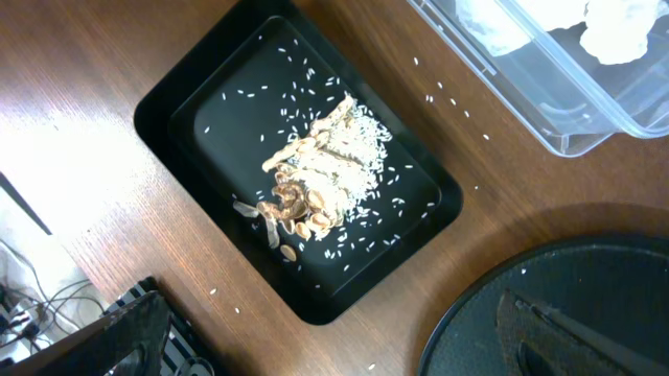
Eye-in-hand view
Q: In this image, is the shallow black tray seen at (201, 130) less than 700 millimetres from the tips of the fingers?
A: Yes.
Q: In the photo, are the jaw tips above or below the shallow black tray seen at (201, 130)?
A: Below.
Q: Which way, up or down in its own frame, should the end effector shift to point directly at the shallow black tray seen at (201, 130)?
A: Down.
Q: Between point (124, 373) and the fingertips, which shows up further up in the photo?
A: The fingertips.
